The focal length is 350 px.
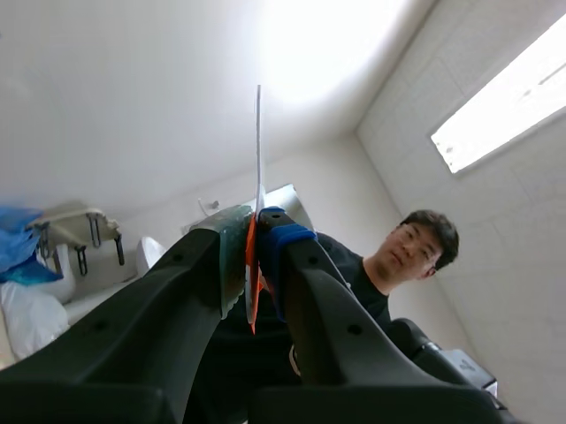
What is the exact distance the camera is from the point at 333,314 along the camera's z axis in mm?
69

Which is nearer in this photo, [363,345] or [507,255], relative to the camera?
[363,345]

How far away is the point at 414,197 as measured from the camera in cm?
239.4

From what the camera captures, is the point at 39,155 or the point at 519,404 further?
the point at 519,404

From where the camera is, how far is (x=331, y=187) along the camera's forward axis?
8.712 feet

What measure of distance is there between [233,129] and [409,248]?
3.985ft

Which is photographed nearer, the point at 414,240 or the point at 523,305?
the point at 414,240

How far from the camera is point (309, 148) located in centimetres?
266.9

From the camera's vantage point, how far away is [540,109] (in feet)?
4.371

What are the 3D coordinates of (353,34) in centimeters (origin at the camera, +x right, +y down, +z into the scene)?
(29.3, -79.2, 154.9)

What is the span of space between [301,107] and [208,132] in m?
0.558

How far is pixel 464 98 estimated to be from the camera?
1.646m

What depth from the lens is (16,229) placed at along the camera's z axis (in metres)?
1.579

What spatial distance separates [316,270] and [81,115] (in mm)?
1499

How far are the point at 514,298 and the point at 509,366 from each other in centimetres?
59.3

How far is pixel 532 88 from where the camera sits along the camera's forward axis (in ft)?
4.358

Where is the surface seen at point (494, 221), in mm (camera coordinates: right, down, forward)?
(1081, 59, 1792)
